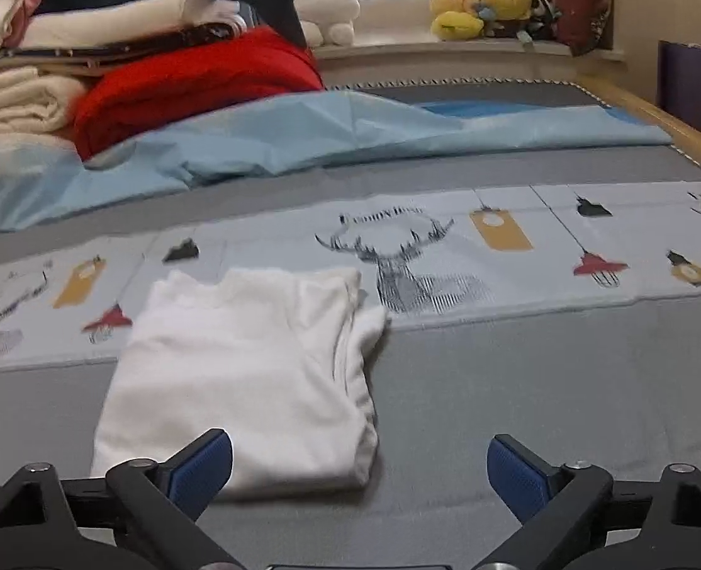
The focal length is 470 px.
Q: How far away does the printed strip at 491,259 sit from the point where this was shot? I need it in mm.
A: 549
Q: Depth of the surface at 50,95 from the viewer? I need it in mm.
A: 887
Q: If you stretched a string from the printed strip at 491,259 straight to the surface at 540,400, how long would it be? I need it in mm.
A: 224
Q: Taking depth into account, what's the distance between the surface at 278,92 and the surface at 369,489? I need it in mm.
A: 804
